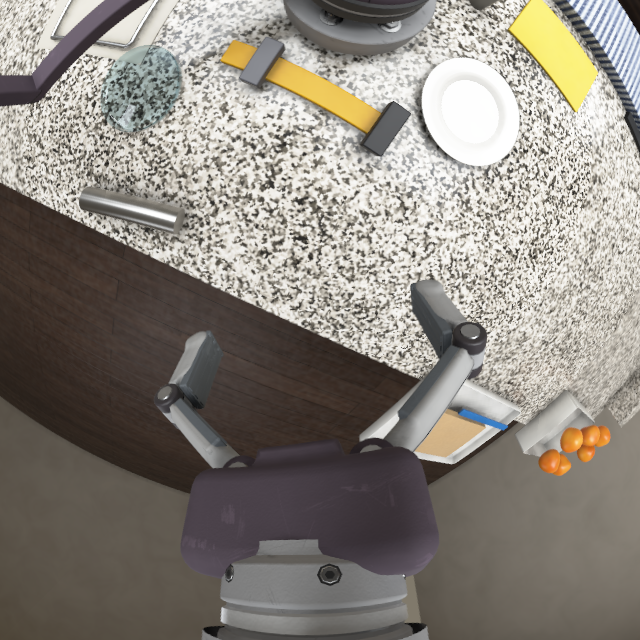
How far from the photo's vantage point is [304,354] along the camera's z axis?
1.60m

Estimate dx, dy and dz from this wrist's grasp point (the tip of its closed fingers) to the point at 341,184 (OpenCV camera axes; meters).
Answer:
(0.031, -0.168, 0.202)

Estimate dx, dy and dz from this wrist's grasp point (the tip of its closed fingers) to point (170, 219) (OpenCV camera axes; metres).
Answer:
(-0.179, -0.124, 0.179)

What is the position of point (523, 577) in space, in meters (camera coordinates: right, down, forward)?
(1.736, 2.197, 1.307)

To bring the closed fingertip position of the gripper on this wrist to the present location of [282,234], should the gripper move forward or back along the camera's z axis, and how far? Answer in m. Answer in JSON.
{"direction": "forward", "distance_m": 0.236}

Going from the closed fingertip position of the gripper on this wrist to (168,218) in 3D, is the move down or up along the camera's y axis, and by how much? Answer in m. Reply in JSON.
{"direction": "up", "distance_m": 0.125}

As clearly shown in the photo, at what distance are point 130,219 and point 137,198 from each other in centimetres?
2.9

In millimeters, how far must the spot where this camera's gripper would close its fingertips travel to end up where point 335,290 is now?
291

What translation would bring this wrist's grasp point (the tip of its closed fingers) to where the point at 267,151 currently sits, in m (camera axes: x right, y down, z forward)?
(-0.058, -0.202, 0.174)

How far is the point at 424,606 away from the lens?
73.18 inches

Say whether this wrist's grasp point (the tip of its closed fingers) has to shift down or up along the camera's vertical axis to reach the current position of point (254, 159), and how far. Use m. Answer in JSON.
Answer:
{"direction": "up", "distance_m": 0.194}

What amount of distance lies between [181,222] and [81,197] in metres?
0.16

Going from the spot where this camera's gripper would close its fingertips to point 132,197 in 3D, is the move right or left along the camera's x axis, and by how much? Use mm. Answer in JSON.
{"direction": "left", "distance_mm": 239}

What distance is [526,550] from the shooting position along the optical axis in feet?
4.79

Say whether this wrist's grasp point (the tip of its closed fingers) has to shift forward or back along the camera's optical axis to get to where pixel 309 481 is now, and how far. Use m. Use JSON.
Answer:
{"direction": "back", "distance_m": 0.078}

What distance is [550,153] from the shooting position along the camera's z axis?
0.947ft

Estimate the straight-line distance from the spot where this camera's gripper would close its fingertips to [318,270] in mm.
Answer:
277

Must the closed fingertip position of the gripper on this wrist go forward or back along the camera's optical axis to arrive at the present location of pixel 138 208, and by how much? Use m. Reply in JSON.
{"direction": "forward", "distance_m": 0.167}

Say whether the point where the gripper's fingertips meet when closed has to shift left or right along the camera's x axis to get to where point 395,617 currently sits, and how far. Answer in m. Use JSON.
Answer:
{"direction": "right", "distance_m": 0.018}

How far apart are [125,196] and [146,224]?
0.05 metres
